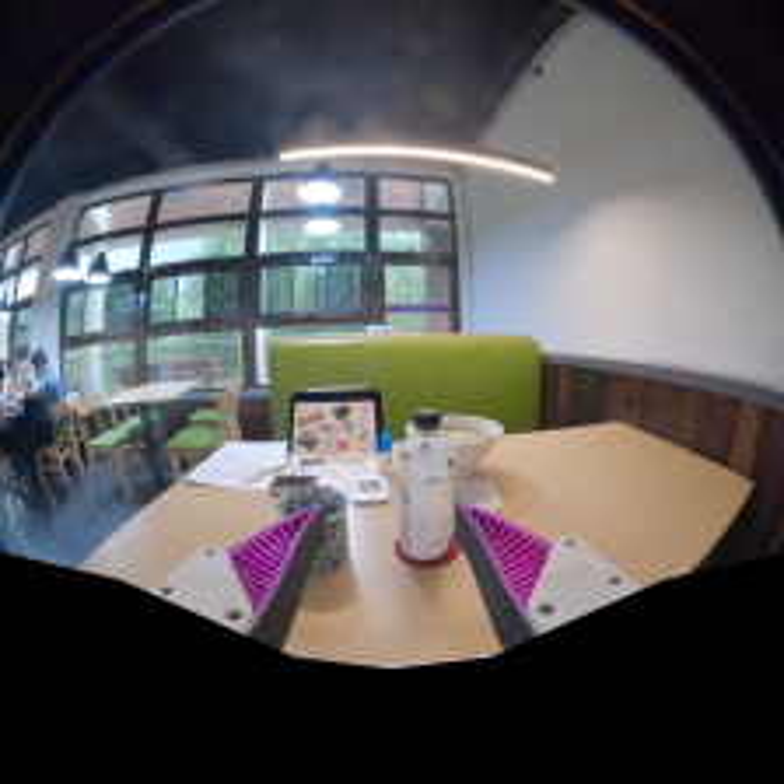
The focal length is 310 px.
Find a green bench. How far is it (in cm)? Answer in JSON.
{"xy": [414, 376], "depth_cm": 139.8}
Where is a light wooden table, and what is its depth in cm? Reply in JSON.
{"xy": [596, 491], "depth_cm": 47.5}
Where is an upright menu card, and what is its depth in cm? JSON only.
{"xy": [334, 428], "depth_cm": 80.2}
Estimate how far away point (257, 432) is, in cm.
280.7
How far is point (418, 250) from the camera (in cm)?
323.3
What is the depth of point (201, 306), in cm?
268.9
